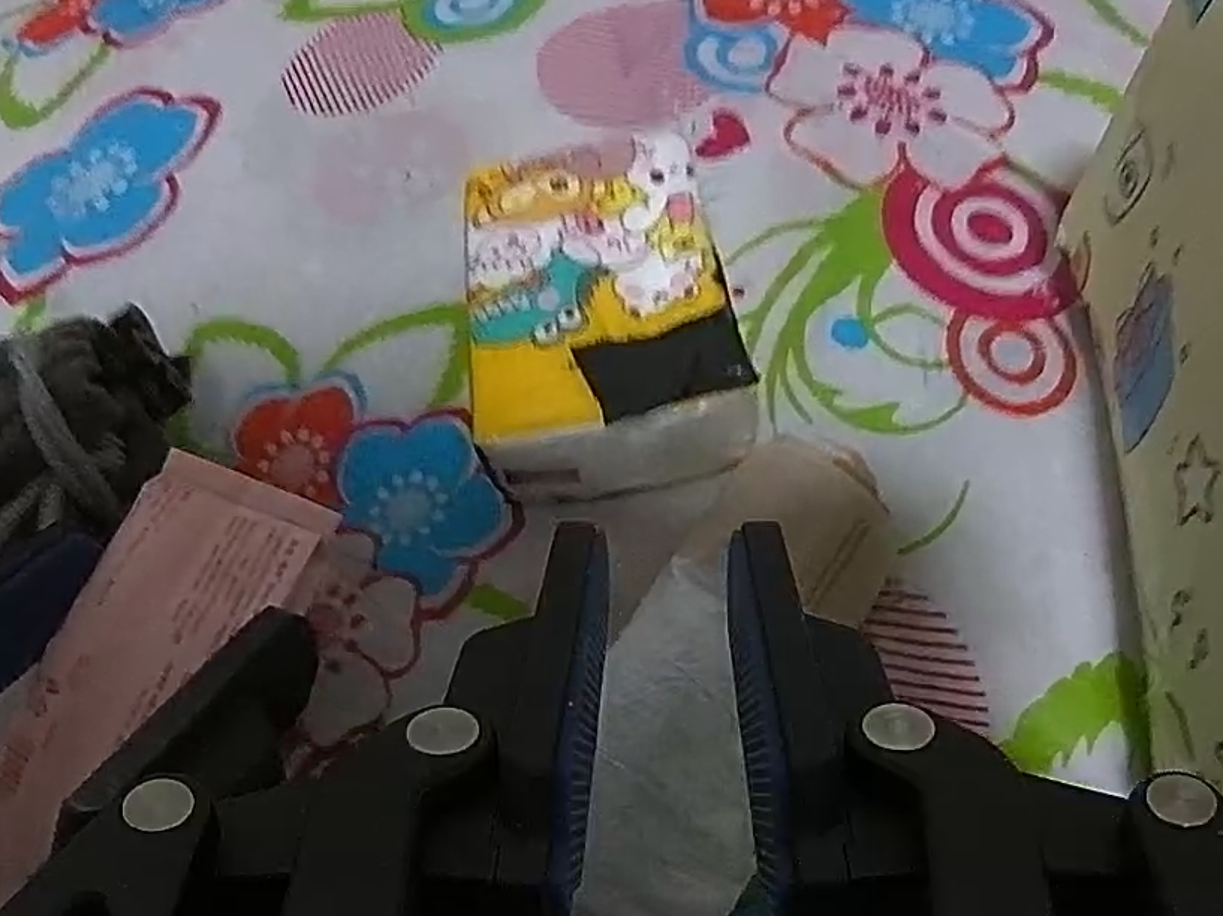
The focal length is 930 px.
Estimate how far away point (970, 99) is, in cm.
25.0
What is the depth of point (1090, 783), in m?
0.13
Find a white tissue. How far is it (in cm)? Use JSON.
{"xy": [666, 771], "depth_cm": 12.3}
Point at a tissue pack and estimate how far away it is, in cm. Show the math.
Location: (604, 315)
Endpoints: (470, 338), (728, 297)
Size in pixels = sqrt((728 - 470)**2 + (338 - 297)**2) = 261 px
Actual size ~ 5.0 cm
Depth = focal length * actual size / size in pixels = 930 * 5.0 / 261 = 17.8 cm
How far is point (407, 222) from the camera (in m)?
0.23
